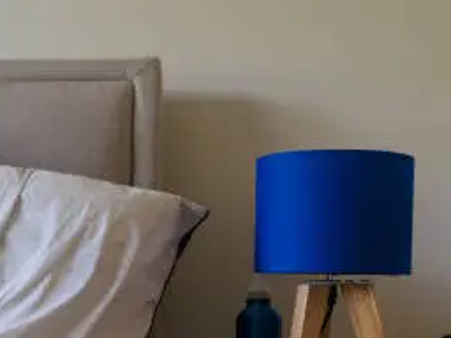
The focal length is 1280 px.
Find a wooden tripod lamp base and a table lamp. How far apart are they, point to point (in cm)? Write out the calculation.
Wooden tripod lamp base: at (319, 323), depth ≈ 172.3 cm
Table lamp: at (335, 240), depth ≈ 161.3 cm
Difference across the image ≈ 10.4 cm
Depth difference = 172.3 - 161.3 = 11.0 cm
Total distance = √(difference across the image² + depth difference²) = √(10.4² + 11.0²) = 15.1 cm
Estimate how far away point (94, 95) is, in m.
1.879
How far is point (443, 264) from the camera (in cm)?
201.0
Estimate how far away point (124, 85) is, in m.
1.894
